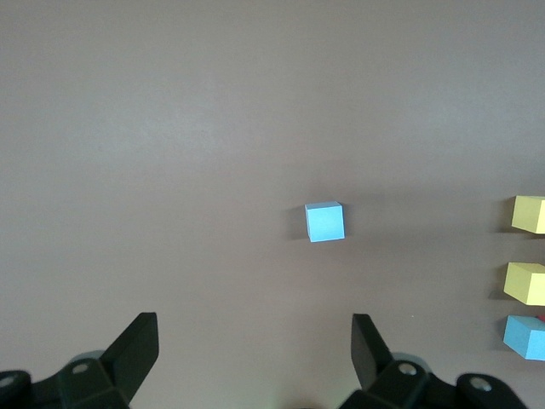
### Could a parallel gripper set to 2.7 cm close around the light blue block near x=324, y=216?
Nope.

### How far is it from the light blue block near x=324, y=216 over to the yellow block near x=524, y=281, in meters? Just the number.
0.398

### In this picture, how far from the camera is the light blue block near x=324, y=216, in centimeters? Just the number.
57.8

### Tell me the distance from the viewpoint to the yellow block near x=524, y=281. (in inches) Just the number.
23.9

